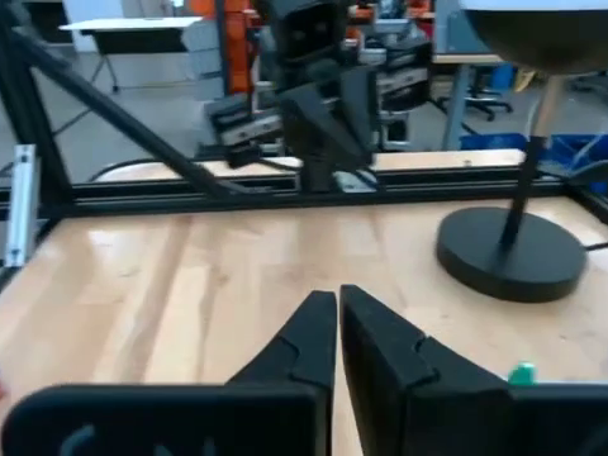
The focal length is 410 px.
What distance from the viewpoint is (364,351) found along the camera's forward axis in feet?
0.267

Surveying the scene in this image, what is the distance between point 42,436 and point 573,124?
12.207 ft

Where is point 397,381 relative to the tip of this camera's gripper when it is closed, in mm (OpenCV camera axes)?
(6, 5, -46)

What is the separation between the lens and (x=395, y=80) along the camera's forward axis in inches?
13.22

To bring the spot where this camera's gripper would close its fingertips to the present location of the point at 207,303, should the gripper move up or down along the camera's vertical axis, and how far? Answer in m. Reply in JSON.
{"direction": "down", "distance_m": 0.057}

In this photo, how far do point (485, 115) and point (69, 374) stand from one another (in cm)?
365.4

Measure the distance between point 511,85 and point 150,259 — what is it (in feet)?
12.631

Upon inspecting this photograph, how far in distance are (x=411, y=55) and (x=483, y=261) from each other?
0.722ft

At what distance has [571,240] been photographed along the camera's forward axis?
1.477ft

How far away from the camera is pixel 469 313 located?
1.301 feet

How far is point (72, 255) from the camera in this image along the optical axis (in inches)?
19.07

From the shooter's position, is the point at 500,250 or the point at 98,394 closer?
the point at 98,394

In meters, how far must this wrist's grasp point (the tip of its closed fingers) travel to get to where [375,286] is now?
0.331

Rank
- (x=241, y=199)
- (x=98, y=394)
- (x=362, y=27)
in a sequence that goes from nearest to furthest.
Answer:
(x=98, y=394), (x=241, y=199), (x=362, y=27)

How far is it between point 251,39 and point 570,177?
6.221ft

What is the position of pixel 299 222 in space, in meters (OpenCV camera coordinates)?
(-0.006, -0.008, 0.544)

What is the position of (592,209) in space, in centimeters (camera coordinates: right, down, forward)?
(38.4, -2.4, 54.9)

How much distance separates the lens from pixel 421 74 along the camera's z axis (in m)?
0.338

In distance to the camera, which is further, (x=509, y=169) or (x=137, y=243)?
(x=509, y=169)

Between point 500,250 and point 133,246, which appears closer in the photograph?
point 500,250

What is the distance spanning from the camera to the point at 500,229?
1.539 ft

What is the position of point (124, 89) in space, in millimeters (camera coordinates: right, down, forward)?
(-1922, -1485, 4346)

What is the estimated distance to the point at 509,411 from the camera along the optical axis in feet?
0.119

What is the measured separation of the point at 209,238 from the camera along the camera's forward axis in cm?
51.1

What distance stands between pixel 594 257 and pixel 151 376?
0.484 meters

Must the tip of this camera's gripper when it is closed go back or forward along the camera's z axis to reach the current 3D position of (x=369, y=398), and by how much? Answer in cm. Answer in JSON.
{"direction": "back", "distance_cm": 3.0}

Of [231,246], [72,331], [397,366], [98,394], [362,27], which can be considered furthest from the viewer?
[362,27]
